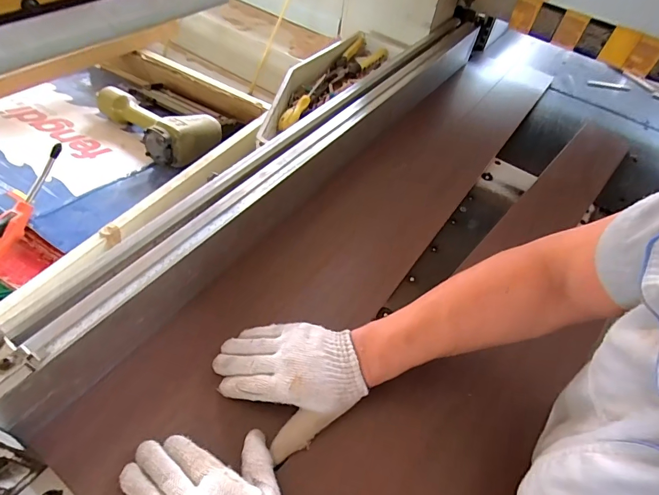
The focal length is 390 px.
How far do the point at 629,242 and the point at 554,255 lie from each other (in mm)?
74

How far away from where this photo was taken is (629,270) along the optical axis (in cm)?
30.6

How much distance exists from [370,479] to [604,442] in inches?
8.74

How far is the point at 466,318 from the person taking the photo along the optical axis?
1.339 ft

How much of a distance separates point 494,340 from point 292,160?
367mm

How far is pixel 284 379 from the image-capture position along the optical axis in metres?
0.41

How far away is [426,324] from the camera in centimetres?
41.7

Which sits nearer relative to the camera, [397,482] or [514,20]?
[397,482]

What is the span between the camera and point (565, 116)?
3.273 feet

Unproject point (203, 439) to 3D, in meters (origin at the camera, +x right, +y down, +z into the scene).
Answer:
(-0.137, 0.209, 0.427)

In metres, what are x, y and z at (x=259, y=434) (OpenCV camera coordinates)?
(-0.072, 0.195, 0.407)

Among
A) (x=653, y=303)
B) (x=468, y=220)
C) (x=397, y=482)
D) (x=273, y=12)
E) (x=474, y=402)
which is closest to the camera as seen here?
(x=653, y=303)

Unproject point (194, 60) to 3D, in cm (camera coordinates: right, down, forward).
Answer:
(-42.5, -59.0, 123.8)

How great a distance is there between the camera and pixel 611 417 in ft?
0.98

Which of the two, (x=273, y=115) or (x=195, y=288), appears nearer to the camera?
(x=195, y=288)

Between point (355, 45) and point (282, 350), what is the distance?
875mm

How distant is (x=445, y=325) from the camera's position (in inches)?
16.27

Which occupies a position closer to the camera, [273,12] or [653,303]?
[653,303]

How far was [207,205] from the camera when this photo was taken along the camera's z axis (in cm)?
53.0

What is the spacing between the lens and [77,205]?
0.62 m

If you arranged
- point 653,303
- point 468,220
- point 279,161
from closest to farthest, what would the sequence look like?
point 653,303, point 279,161, point 468,220

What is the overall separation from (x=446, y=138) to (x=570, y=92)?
1.326 feet

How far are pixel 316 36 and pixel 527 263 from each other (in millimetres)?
1030
